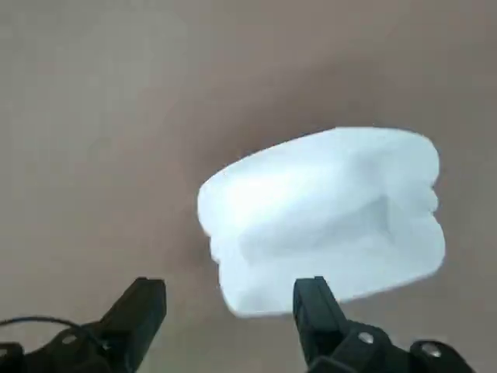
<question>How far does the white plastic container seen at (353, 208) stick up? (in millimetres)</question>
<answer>45mm</answer>
